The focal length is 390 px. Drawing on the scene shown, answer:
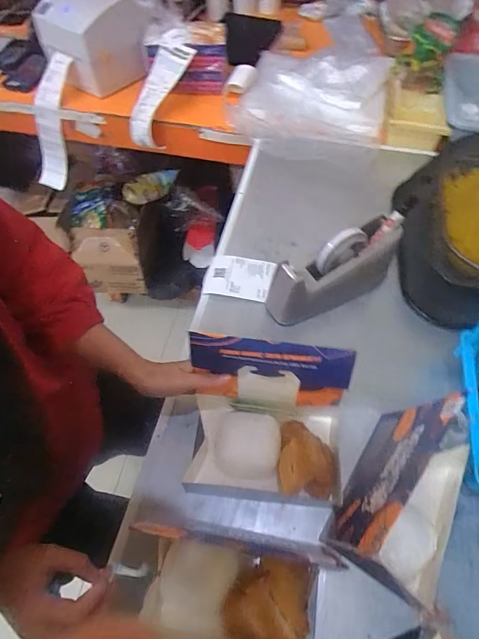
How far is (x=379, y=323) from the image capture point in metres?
0.625

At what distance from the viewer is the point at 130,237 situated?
4.108 feet

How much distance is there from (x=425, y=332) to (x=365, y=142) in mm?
426

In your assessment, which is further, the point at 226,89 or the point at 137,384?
the point at 226,89

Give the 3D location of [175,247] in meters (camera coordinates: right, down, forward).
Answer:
(-0.239, -0.269, 1.461)

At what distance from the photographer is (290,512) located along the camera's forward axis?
458mm

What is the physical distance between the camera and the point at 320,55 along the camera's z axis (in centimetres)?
92.0

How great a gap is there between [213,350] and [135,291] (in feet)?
3.359

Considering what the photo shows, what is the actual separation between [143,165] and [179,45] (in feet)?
2.321

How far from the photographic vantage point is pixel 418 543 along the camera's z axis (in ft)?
1.338

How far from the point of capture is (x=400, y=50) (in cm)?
89.2

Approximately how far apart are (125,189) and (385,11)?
880 mm

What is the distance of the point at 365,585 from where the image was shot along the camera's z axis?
41.9cm

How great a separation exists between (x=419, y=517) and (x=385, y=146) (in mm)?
675

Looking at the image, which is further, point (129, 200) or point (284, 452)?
point (129, 200)

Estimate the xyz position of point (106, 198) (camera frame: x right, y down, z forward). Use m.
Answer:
(-0.452, -0.410, 1.319)

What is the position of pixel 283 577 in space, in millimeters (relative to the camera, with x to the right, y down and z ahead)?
(44, 260, 391)

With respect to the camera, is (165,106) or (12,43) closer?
(165,106)

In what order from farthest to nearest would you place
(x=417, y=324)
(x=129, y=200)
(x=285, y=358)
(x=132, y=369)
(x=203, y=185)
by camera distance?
(x=203, y=185) → (x=129, y=200) → (x=417, y=324) → (x=132, y=369) → (x=285, y=358)

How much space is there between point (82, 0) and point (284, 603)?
110.4 cm

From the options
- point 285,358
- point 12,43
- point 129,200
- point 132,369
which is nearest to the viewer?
point 285,358

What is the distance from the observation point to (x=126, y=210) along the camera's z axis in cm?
127.4

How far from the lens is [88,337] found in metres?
0.443
